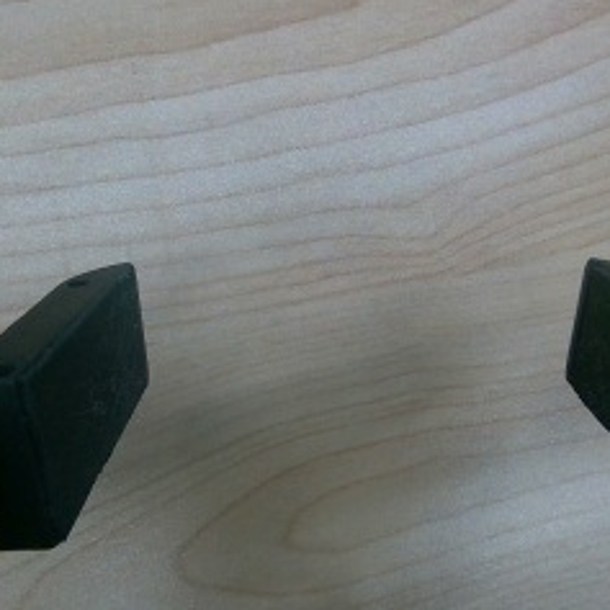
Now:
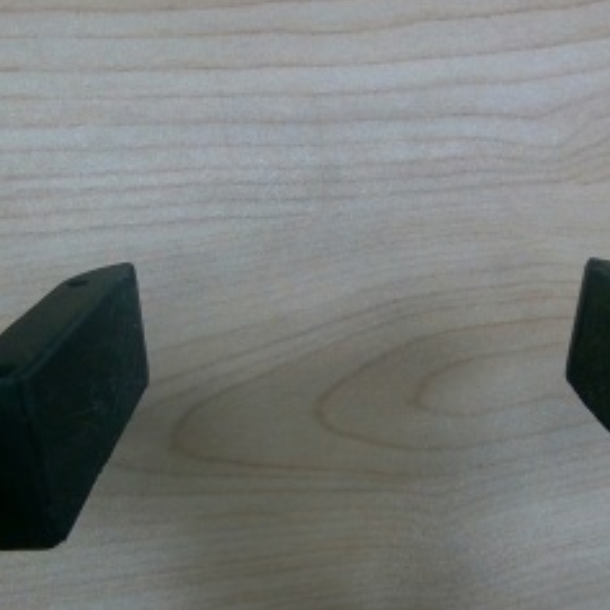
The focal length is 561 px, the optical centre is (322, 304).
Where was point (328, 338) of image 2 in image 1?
[187, 480]
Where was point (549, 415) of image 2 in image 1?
[434, 538]
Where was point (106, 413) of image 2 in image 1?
on the gripper
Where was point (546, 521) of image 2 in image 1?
out of view
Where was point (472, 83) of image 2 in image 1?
[336, 174]
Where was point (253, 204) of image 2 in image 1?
hidden
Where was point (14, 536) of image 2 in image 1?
on the gripper
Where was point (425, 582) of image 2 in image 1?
out of view
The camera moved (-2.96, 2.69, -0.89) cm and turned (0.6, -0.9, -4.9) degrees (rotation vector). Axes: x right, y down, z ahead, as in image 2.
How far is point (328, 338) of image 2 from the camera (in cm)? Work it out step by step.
Match in image 1: (187, 480)
Lens distortion: small
With the camera's turn undone = (187, 480) rotated by (-0.6, 0.9, 4.9) degrees = (181, 474)
Disparity in x = 181 - 328 = -147 px
Pixels from centre = 181 - 322 = -141 px
Depth = (focal length × move right - pixels from centre × move ahead) / disparity = (561 × (-2.96) - (-141) × (-0.89)) / (-147) = (-1660.56 - 125.49) / (-147) = -1786.05 / (-147) = 12.2 cm
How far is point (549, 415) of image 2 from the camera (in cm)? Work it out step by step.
Match in image 1: (434, 538)
Lens distortion: small
With the camera's turn undone = (434, 538) rotated by (-0.6, 0.9, 4.9) degrees = (423, 555)
Disparity in y = 555 - 415 = 140 px
Pixels from centre = 555 - 304 = 251 px
Depth = (focal length × move down - pixels from centre × move ahead) / disparity = (561 × 2.69 - 251 × (-0.89)) / 140 = (1509.09 - (-223.39)) / 140 = 1732.48 / 140 = 12.4 cm
